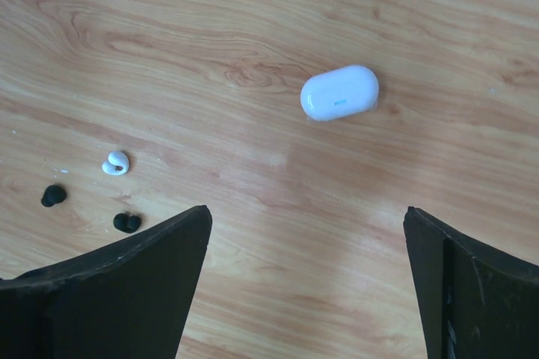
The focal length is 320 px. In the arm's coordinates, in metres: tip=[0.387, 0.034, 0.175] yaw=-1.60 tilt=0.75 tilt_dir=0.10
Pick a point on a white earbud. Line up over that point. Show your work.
White earbud: pixel (116, 165)
Spot straight below the gripper: (332, 173)
Offset right in the image ≈ -0.225 m
Offset up in the image ≈ 0.007 m
Image right, in the arm's axes = (cos(yaw), sin(yaw)) = (cos(-1.60), sin(-1.60)) = (-0.029, -1.000)
Image up, in the arm's axes = (-sin(yaw), cos(yaw)) = (1.000, -0.029)
Move = offset right · image right + offset up · image up = -0.225 · (-0.029, -1.000) + 0.007 · (1.000, -0.029) = (0.014, 0.225) m
Goal = tip + move = (0.387, 0.034) + (0.014, 0.225) = (0.401, 0.259) m
Length of the move = √(0.014² + 0.225²) = 0.225 m
Lined up before the move (within 0.02 m)? 0.225 ≥ 0.02, so no
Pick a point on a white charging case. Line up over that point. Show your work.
White charging case: pixel (339, 92)
Spot straight below the gripper: (332, 173)
Offset right in the image ≈ 0.009 m
Offset up in the image ≈ 0.071 m
Image right, in the arm's axes = (cos(yaw), sin(yaw)) = (cos(-1.60), sin(-1.60)) = (-0.029, -1.000)
Image up, in the arm's axes = (-sin(yaw), cos(yaw)) = (1.000, -0.029)
Move = offset right · image right + offset up · image up = 0.009 · (-0.029, -1.000) + 0.071 · (1.000, -0.029) = (0.071, -0.011) m
Goal = tip + move = (0.387, 0.034) + (0.071, -0.011) = (0.458, 0.023) m
Length of the move = √(0.071² + (-0.011)²) = 0.072 m
Lined up before the move (within 0.02 m)? 0.072 ≥ 0.02, so no
